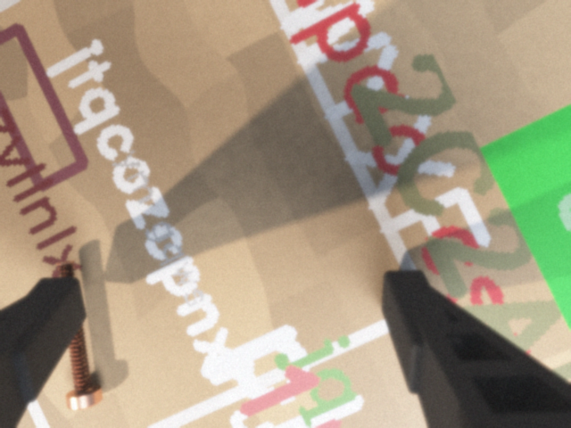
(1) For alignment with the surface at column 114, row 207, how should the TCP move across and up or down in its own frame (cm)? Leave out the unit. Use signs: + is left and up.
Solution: (+2.8, +1.4)
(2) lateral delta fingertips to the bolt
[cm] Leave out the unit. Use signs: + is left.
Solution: +3.4
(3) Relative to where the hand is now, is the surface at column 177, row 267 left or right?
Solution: left
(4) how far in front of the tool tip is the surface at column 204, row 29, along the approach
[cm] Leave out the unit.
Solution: 2.7
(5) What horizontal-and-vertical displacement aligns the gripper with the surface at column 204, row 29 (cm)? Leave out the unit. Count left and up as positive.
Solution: (+0.6, +5.2)
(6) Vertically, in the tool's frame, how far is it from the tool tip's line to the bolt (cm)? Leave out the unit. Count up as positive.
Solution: -1.7
